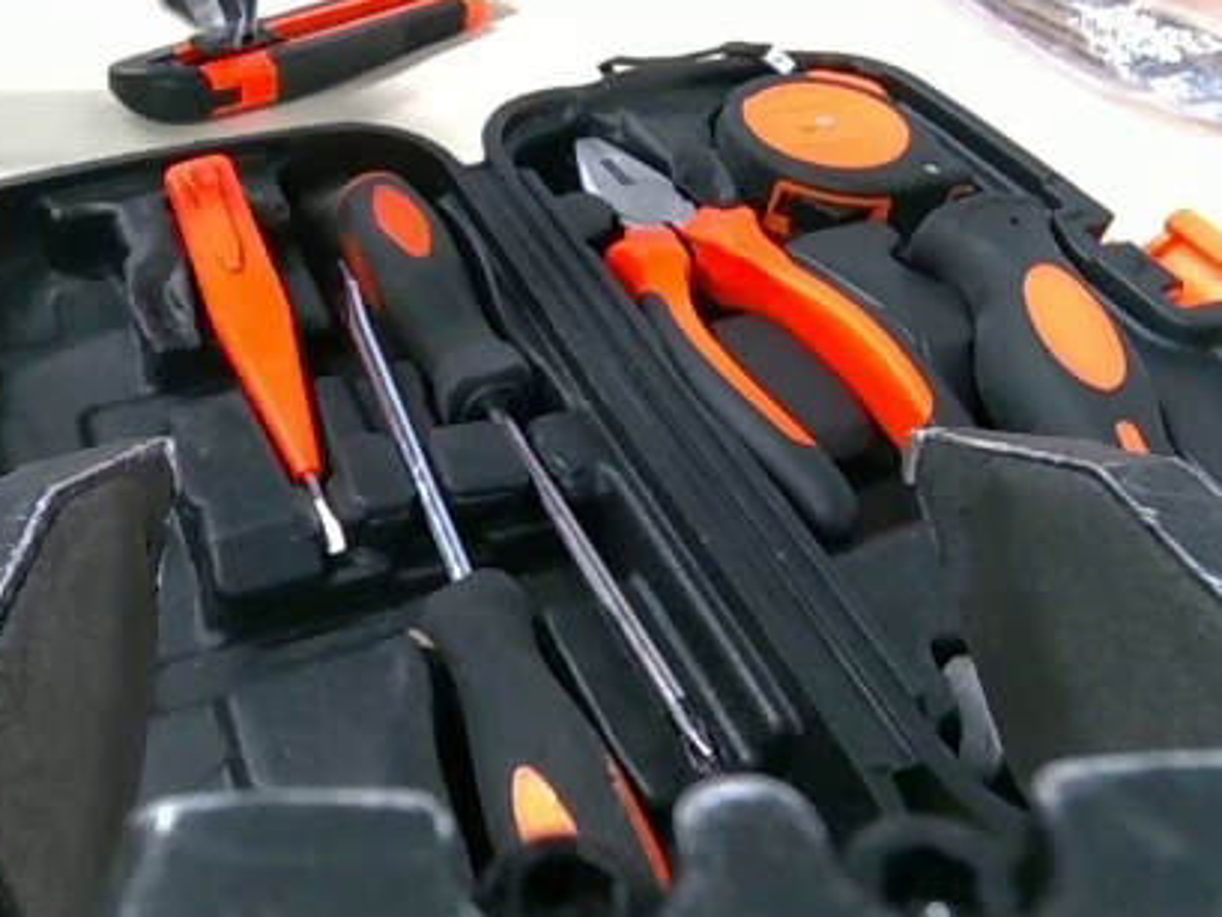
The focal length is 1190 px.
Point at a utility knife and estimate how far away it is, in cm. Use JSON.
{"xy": [306, 43], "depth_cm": 39.2}
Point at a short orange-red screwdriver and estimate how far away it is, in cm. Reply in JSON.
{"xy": [243, 315], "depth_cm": 26.8}
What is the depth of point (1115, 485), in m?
0.073
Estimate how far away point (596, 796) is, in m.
0.192
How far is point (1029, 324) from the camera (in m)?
0.261
